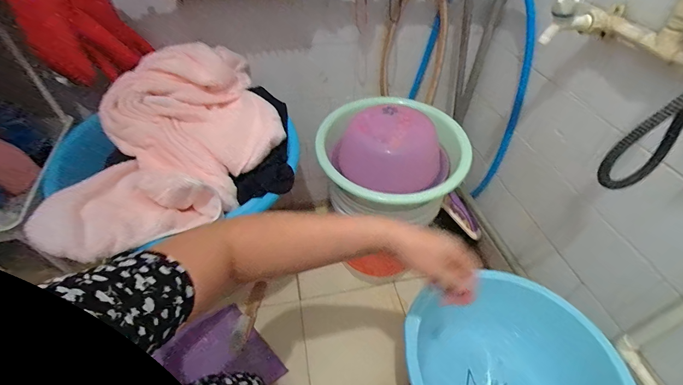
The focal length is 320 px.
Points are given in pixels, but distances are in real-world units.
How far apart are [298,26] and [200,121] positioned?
312 mm

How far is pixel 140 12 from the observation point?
64.4 centimetres

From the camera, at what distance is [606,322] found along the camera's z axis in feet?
2.147

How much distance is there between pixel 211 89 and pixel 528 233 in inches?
33.61

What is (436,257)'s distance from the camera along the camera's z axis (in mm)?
376

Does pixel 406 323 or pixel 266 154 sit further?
pixel 266 154

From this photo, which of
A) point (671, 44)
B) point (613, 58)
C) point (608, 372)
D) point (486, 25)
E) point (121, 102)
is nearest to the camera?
point (671, 44)

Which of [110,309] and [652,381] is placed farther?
[652,381]

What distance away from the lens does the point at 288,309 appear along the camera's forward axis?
960 mm

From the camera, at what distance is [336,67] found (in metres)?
0.857

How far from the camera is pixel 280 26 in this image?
2.420ft

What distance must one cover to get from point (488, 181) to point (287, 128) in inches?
24.02

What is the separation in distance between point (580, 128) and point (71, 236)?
3.099 feet

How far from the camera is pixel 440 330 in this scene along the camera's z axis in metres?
0.680

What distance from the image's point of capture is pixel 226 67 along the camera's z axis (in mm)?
764

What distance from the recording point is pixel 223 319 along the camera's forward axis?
3.005ft

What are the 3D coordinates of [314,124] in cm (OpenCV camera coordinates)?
(-7.7, -19.7, 94.0)

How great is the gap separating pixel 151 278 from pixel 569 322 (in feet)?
2.165

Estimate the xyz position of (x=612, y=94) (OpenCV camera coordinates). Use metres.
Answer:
(0.495, -0.179, 0.592)

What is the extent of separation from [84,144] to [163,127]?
16.1cm

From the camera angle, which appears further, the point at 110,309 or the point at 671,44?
the point at 671,44

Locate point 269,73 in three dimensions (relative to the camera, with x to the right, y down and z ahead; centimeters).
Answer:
(-18.2, -30.3, 82.4)

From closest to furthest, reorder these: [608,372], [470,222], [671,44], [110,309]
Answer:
[110,309]
[671,44]
[608,372]
[470,222]
